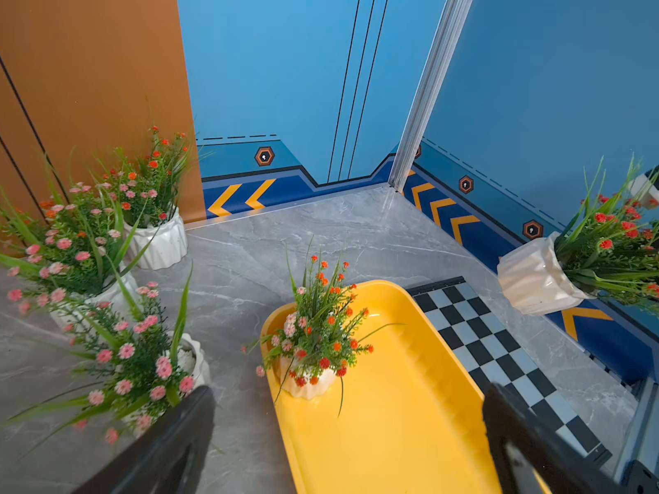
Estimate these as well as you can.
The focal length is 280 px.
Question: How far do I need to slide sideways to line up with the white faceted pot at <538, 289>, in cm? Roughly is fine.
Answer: right: 25 centimetres

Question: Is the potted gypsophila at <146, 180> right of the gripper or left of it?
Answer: left

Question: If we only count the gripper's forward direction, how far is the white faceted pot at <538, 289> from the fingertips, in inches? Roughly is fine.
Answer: 9 inches

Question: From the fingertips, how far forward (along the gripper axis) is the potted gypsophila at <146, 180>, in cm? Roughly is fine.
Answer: 33 centimetres

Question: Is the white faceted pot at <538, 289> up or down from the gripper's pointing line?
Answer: down

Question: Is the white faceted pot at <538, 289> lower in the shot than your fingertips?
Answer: no

